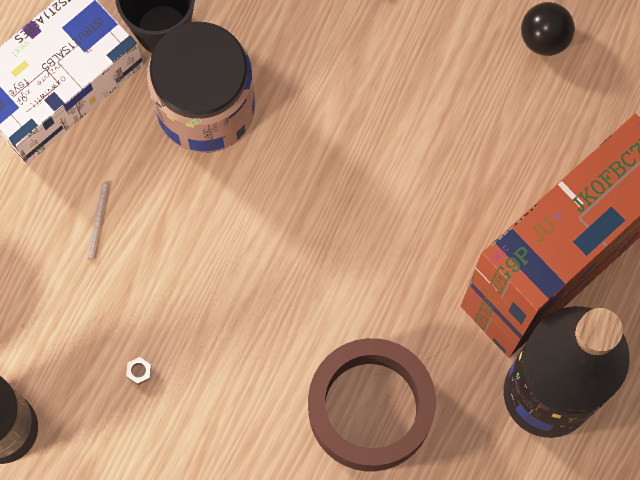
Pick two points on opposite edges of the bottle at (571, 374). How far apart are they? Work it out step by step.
True size ≈ 7.4 cm
Edge pixels: (531, 334), (602, 405)
Apparent size = √((602 - 531)² + (405 - 334)²) = 100 px
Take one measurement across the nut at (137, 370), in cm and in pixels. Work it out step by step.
True size ≈ 2.3 cm
Edge pixels: (127, 363), (149, 378)
Apparent size = √((149 - 127)² + (378 - 363)²) = 27 px
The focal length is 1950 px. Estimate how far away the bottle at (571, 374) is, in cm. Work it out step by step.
Depth = focal length × true size / apparent size = 1950 × 7.4 / 100 = 144.3 cm
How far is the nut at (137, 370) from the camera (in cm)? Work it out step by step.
Depth = focal length × true size / apparent size = 1950 × 2.3 / 27 = 166.1 cm
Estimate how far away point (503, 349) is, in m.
1.62
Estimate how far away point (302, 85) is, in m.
1.68
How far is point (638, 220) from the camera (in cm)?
145.4
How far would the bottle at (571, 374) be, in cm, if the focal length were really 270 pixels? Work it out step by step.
Depth = focal length × true size / apparent size = 270 × 7.4 / 100 = 20.0 cm
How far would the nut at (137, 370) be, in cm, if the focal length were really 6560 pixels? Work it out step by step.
Depth = focal length × true size / apparent size = 6560 × 2.3 / 27 = 558.8 cm
